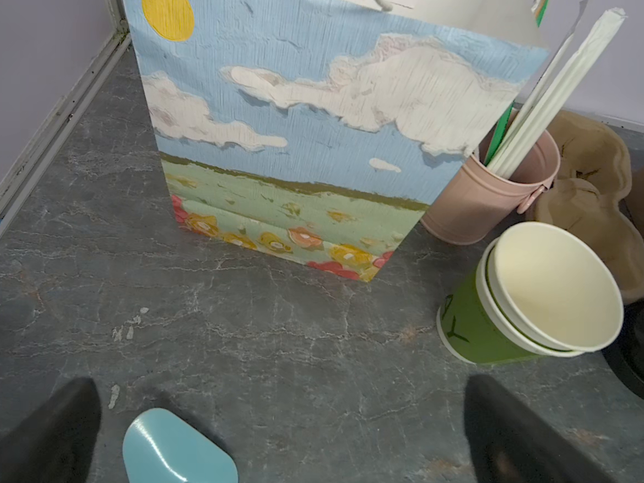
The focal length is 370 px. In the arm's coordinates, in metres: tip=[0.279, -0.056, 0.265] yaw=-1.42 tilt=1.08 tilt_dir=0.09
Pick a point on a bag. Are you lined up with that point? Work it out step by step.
Bag: pixel (334, 32)
Where the gripper would land if lowered vertically: (234, 450)
Offset right in the picture ~ 0.031 m
Offset up in the picture ~ 0.149 m
Picture right, in the arm's axes = (cos(yaw), sin(yaw)) = (cos(-1.42), sin(-1.42)) = (0.150, -0.989)
Picture up, in the arm's axes = (-sin(yaw), cos(yaw)) = (0.989, 0.150)
Move = offset right * picture right + offset up * picture up = 0.031 * (0.150, -0.989) + 0.149 * (0.989, 0.150) = (0.152, -0.008) m
Goal = tip + move = (0.279, -0.056) + (0.152, -0.008) = (0.431, -0.064) m
Length of the move = sqrt(0.152**2 + (-0.008)**2) = 0.152 m
Lined up (within 0.02 m)? 0.152 >= 0.02, so no
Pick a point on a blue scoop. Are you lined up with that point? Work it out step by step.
Blue scoop: pixel (180, 471)
Where the gripper would land if lowered vertically: (234, 450)
Offset right in the picture ~ -0.040 m
Offset up in the picture ~ -0.012 m
Picture right, in the arm's axes = (cos(yaw), sin(yaw)) = (cos(-1.42), sin(-1.42)) = (0.150, -0.989)
Picture up, in the arm's axes = (-sin(yaw), cos(yaw)) = (0.989, 0.150)
Move = offset right * picture right + offset up * picture up = -0.040 * (0.150, -0.989) + (-0.012) * (0.989, 0.150) = (-0.018, 0.038) m
Goal = tip + move = (0.279, -0.056) + (-0.018, 0.038) = (0.261, -0.018) m
Length of the move = sqrt((-0.018)**2 + 0.038**2) = 0.042 m
Lined up (within 0.02 m)? 0.042 >= 0.02, so no
